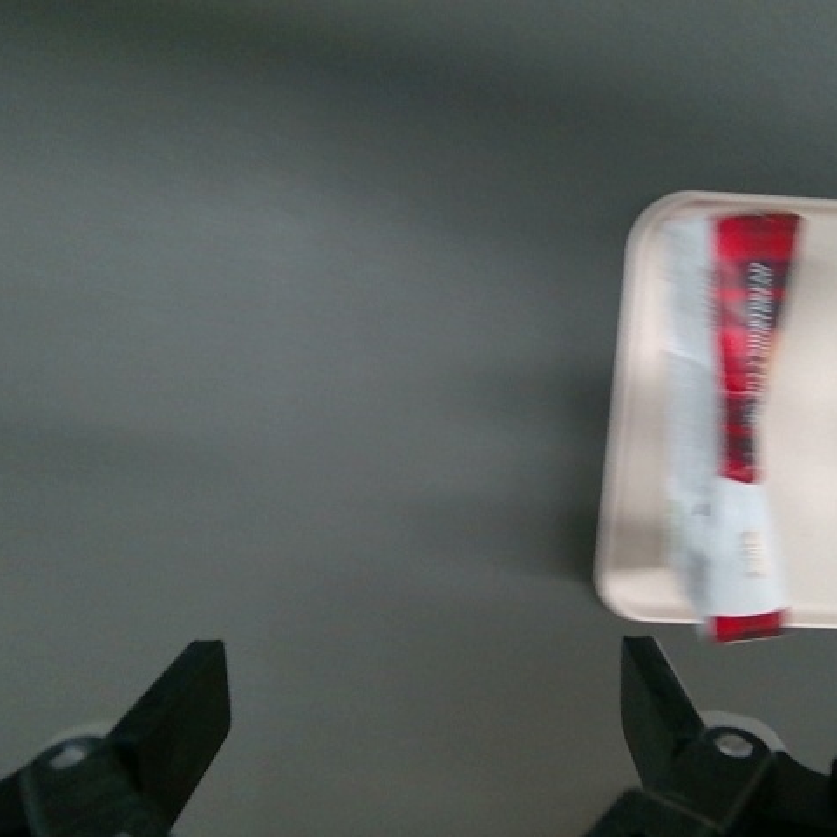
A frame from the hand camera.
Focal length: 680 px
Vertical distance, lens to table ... 16.0 inches
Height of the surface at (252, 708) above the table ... 0.0 inches
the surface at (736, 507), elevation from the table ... 4.0 inches
